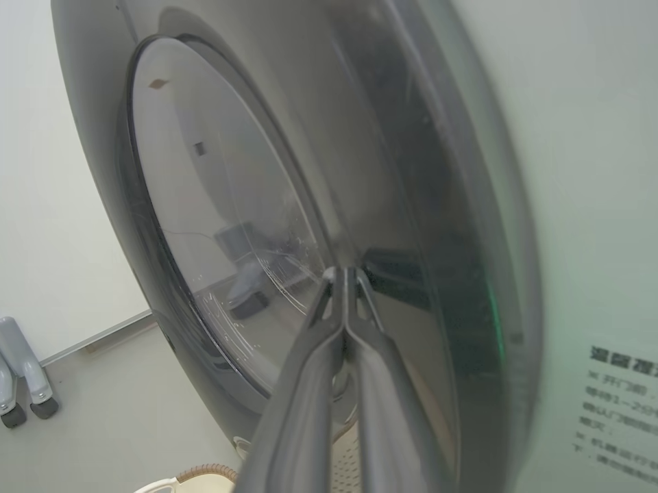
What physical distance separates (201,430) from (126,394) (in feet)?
1.180

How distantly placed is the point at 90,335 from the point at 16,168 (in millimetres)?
543

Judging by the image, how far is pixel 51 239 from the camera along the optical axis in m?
1.013

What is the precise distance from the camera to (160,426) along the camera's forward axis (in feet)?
2.492

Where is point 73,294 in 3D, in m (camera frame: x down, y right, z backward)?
(0.153, -0.811, -1.059)

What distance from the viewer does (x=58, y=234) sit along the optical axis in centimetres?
101.9

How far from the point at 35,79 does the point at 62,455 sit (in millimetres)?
992

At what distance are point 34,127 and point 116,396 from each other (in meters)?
0.796

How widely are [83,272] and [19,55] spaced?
2.018 feet

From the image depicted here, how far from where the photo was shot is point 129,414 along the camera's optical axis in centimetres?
83.3

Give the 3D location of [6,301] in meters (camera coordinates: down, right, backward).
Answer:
(0.163, -0.957, -0.974)

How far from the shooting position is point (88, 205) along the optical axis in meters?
1.049

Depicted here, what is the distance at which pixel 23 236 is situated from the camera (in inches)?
38.48

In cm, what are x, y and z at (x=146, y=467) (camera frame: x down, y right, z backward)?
(44.9, -37.3, -65.2)

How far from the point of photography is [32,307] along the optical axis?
1009 millimetres

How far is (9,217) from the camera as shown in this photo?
957 mm

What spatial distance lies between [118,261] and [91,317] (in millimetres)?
207

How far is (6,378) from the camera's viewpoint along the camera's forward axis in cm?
95.4
